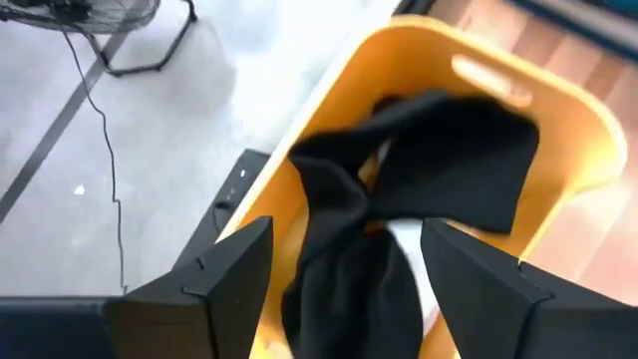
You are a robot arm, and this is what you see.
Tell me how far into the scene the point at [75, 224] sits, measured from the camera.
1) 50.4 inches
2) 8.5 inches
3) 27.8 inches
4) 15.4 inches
1)
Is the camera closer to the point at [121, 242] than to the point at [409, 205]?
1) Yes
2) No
2)
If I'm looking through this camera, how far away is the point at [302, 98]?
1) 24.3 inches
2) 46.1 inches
2)
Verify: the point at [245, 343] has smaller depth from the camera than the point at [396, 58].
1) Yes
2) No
1)
